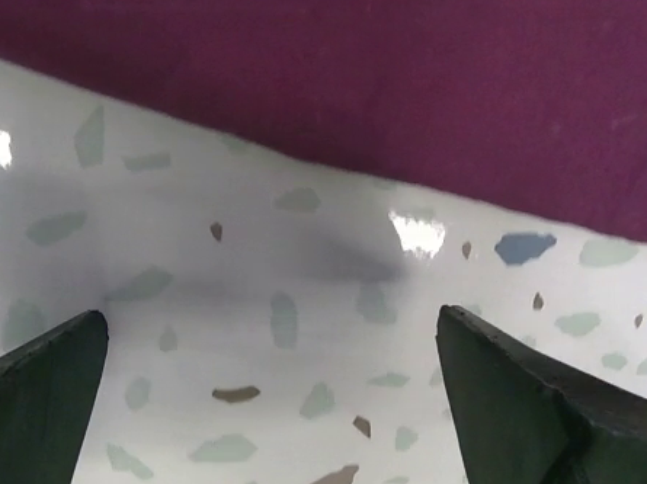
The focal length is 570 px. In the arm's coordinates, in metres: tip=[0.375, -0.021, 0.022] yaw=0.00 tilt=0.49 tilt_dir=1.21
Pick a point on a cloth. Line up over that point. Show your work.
Cloth: pixel (528, 41)
Where the gripper would land: (266, 296)
Offset right in the picture ≈ 0.067 m
Offset up in the picture ≈ 0.068 m
Picture right, in the arm's axes = (cos(yaw), sin(yaw)) = (cos(0.00), sin(0.00)) = (1.000, 0.000)
Picture up, in the arm's axes = (-sin(yaw), cos(yaw)) = (0.000, 1.000)
Move = offset right * picture right + offset up * picture up = 0.067 * (1.000, 0.000) + 0.068 * (0.000, 1.000) = (0.067, 0.068) m
New position = tip + move = (0.375, -0.021) + (0.067, 0.068) = (0.442, 0.047) m
Distance to move = sqrt(0.067^2 + 0.068^2) = 0.095 m
Lined up before the move (within 0.02 m)? 0.095 >= 0.02, so no
